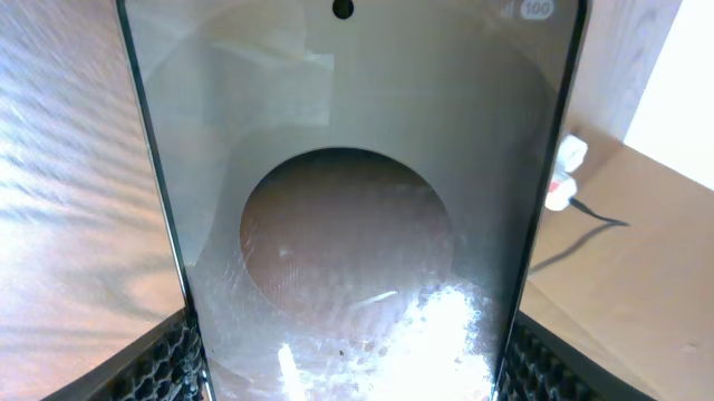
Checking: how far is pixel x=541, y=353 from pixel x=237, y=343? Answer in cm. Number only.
7.0

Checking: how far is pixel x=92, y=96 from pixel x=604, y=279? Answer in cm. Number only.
96.9

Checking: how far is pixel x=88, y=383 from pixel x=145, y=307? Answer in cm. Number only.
19.0

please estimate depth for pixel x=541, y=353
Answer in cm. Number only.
7.5

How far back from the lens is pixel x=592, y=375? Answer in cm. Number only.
6.1

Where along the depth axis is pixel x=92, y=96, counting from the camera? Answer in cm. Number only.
13.4

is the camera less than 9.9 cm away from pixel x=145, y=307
No

